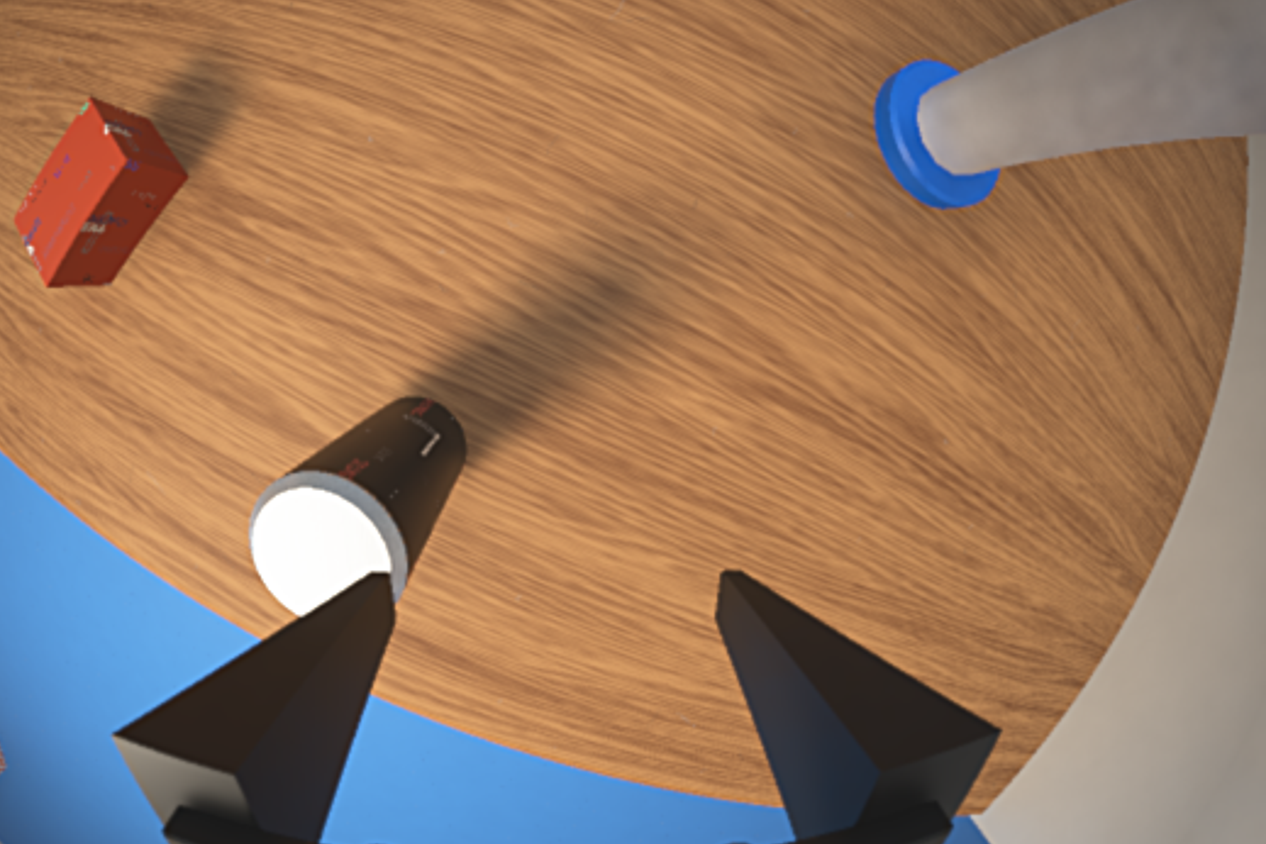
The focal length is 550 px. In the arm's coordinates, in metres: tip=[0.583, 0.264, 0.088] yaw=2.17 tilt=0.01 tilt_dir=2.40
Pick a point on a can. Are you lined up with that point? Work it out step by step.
Can: pixel (359, 503)
Where the gripper would land: (551, 425)
Error right in the picture ≈ -0.055 m
Error up in the picture ≈ 0.007 m (measured parallel to the ground, though from here the point appears below the landing spot)
Picture right, in the arm's axes = (cos(yaw), sin(yaw)) = (cos(2.17), sin(2.17)) = (-0.564, 0.826)
Picture up, in the arm's axes = (-sin(yaw), cos(yaw)) = (-0.826, -0.564)
Move = error right × picture right + error up × picture up = -0.055 × (-0.564, 0.826) + 0.007 × (-0.826, -0.564) = (0.025, -0.049) m
New position = tip + move = (0.583, 0.264) + (0.025, -0.049) = (0.608, 0.215) m
Distance to move = √(0.025² + (-0.049)²) = 0.055 m
Lined up (within 0.02 m)? 0.055 ≥ 0.02, so no
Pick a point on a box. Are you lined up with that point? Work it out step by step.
Box: pixel (96, 196)
Where the gripper would land: (551, 425)
Error right in the picture ≈ -0.230 m
Error up in the picture ≈ 0.128 m
Picture right, in the arm's axes = (cos(yaw), sin(yaw)) = (cos(2.17), sin(2.17)) = (-0.564, 0.826)
Picture up, in the arm's axes = (-sin(yaw), cos(yaw)) = (-0.826, -0.564)
Move = error right × picture right + error up × picture up = -0.230 × (-0.564, 0.826) + 0.128 × (-0.826, -0.564) = (0.024, -0.262) m
New position = tip + move = (0.583, 0.264) + (0.024, -0.262) = (0.607, 0.002) m
Distance to move = √(0.024² + (-0.262)²) = 0.263 m
Lined up (within 0.02 m)? 0.263 ≥ 0.02, so no
